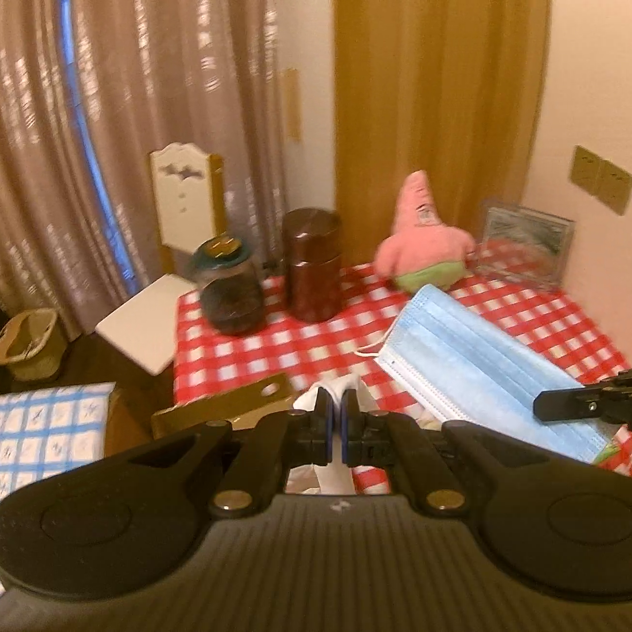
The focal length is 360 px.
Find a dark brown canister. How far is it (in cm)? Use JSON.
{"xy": [312, 231], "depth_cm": 58.8}
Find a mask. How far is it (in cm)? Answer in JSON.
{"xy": [458, 365], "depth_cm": 23.3}
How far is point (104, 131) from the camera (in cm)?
109.7
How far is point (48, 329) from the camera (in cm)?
132.7
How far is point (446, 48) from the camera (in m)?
0.547
